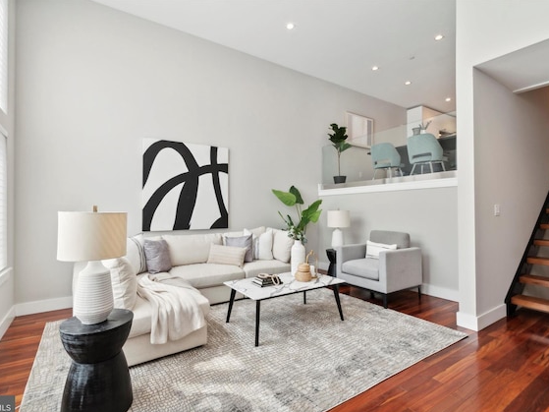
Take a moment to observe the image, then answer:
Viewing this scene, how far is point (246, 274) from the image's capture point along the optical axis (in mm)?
3833

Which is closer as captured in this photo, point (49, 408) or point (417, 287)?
point (49, 408)

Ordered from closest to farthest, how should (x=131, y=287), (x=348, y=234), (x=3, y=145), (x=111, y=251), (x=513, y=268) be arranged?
(x=111, y=251) → (x=131, y=287) → (x=3, y=145) → (x=513, y=268) → (x=348, y=234)

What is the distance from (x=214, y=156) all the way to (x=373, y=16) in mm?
3005

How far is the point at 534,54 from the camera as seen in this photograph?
2.77m

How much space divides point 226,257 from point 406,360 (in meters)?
2.44

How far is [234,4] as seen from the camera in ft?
12.6

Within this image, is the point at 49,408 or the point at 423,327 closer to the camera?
the point at 49,408

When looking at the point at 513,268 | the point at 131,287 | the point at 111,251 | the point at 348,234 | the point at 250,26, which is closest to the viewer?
the point at 111,251

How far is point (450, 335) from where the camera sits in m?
2.80

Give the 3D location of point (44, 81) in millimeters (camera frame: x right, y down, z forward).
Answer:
(-2750, -1490, 3369)

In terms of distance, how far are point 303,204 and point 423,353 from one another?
3.52 metres

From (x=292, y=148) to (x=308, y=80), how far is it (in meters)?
1.48

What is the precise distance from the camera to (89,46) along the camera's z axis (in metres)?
3.65

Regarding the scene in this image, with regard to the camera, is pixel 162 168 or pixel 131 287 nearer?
pixel 131 287

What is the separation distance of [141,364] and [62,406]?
66 centimetres

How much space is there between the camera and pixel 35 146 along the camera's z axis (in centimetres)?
331

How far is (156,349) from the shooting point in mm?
2255

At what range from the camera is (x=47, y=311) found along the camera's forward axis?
11.0 feet

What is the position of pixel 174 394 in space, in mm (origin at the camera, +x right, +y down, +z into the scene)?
(-648, 1216, 1842)

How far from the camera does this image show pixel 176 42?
4.32 metres

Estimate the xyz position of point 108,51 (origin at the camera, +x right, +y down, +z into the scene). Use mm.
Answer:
(-2204, -2042, 3778)

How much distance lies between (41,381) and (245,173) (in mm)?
3685
